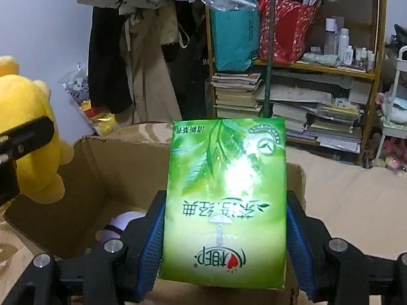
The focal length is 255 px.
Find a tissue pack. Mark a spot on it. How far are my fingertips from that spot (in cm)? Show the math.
Where the fingertips would meet: pixel (227, 201), depth ≈ 12.9 cm
Tissue pack: pixel (225, 204), depth ≈ 9.9 cm
Ahead = object depth - fingertip depth = 9.9 - 12.9 = -3.0 cm
Right of the fingertips ≈ -0.1 cm
Down from the fingertips ≈ -0.7 cm
Distance = sqrt(ahead^2 + right^2 + down^2) = sqrt((-3.0)^2 + (-0.1)^2 + (-0.7)^2) = 3.1 cm
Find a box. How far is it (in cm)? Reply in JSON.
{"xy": [91, 183], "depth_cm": 28.5}
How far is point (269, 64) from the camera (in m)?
0.881
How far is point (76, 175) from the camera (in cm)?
25.9
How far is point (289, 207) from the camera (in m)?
0.099
